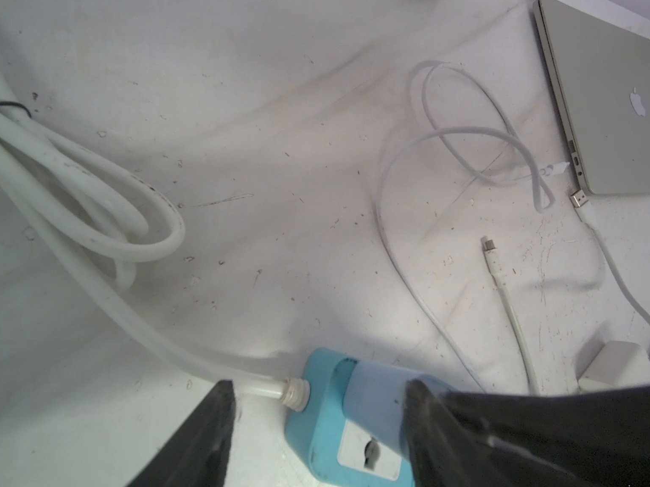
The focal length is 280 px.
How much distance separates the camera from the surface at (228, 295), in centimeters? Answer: Maybe 14.5 centimeters.
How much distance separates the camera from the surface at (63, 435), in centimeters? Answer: Maybe 11.5 centimeters.
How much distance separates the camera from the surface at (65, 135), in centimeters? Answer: Maybe 12.9 centimeters.
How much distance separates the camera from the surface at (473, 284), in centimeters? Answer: Maybe 20.5 centimeters.
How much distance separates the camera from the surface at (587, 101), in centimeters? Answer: Maybe 28.8 centimeters.
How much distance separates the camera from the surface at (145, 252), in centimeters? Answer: Maybe 12.5 centimeters.
